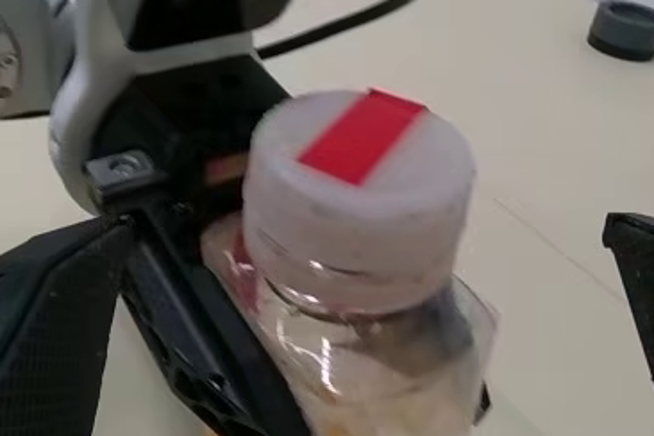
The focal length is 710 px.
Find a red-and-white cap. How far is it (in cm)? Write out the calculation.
Position in the image: (360, 172)
Edge pixels: (245, 180), (465, 220)
Size in pixels = sqrt((465 - 245)^2 + (220 - 180)^2) = 224 px
Real size ≈ 3.8 cm
Depth = focal length * real size / size in pixels = 710 * 3.8 / 224 = 12.0 cm
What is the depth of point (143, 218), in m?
0.156
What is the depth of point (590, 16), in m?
0.734
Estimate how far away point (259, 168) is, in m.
0.119
